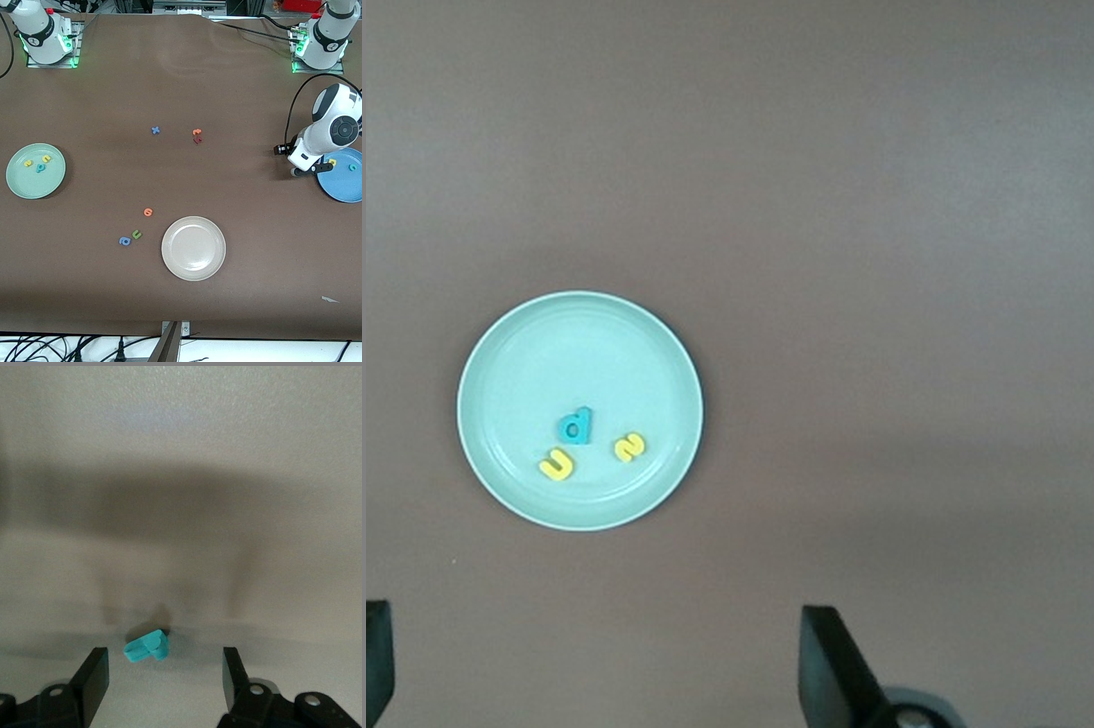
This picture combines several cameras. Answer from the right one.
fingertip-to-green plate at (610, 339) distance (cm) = 41.6
